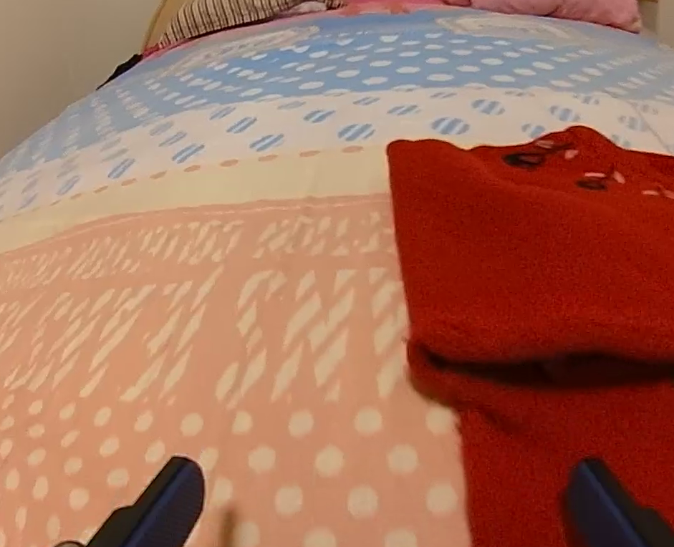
Say the depth of point (250, 212). No need to be exact. -> 271 mm
Which is closer to where the photo was taken from, point (169, 301) or point (347, 452)? -> point (347, 452)
How far from the camera would you say point (637, 424) is? No need to be exact. -> 115 mm
Say which is more distant from the camera: point (54, 270) or point (177, 507). -> point (54, 270)
Estimate the distance between the camera and point (419, 258). No need to be exact. -> 192 mm
In three-dimensional space, how far apart are point (177, 507) and point (347, 452)? No need to be exact. -> 64 mm
